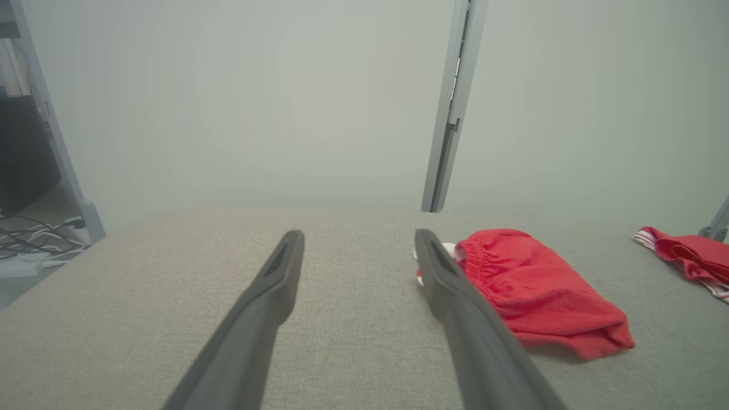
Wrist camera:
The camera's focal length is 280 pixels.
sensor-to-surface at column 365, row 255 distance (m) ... 0.356
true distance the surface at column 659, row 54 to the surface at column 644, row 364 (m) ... 0.851
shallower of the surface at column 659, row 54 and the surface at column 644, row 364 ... surface at column 644, row 364
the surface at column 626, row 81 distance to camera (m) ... 0.685
